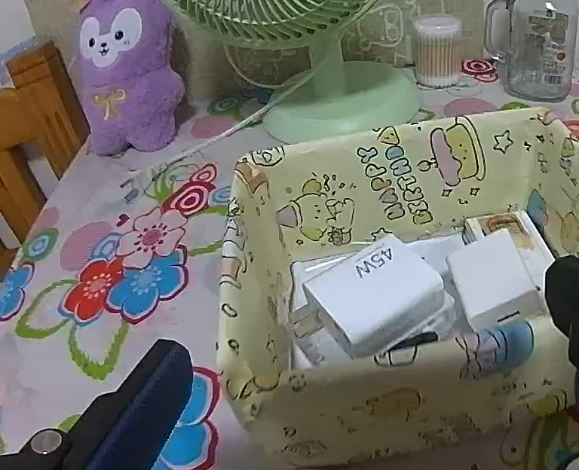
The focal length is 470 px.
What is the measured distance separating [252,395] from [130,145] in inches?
18.12

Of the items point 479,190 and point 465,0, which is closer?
point 479,190

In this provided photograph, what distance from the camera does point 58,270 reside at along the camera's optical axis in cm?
39.7

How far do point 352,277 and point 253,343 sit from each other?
0.06 meters

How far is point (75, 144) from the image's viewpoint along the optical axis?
595 mm

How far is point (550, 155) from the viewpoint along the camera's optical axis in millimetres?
243

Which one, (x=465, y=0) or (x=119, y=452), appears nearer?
(x=119, y=452)

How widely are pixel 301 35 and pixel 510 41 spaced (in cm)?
22.6

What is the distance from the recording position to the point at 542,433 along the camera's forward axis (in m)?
0.20

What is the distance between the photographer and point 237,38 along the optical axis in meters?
0.37

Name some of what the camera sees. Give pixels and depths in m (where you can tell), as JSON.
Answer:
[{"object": "cotton-swab tub", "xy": [436, 47], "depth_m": 0.466}, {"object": "white adapter cube", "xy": [491, 280], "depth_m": 0.220}, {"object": "purple plush", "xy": [122, 56], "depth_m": 0.465}, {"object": "brown label", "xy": [507, 225]}, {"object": "glass jar", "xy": [540, 33]}, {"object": "yellow cartoon-print fabric basket", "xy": [391, 409], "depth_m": 0.162}]

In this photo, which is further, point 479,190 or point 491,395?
point 479,190

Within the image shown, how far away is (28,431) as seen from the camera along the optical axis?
0.27 meters

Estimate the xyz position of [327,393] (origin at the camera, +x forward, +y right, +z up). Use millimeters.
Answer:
(152, 12, -54)

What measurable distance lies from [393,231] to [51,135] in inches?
20.35

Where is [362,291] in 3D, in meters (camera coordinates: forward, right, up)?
(0.222, 0.035, -0.027)

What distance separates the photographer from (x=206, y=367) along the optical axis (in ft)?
0.94

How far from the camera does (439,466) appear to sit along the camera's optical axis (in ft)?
0.67
